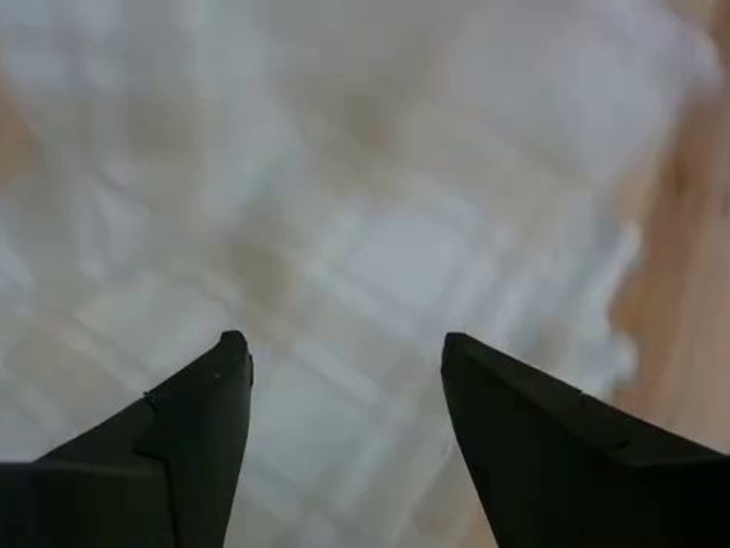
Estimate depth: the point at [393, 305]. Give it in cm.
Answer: 20.3 cm
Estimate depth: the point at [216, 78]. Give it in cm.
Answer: 25.0 cm
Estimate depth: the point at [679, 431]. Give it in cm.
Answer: 18.4 cm
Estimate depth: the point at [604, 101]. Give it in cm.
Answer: 23.5 cm
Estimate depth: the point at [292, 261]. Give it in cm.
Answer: 21.1 cm
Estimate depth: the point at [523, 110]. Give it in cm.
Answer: 23.5 cm
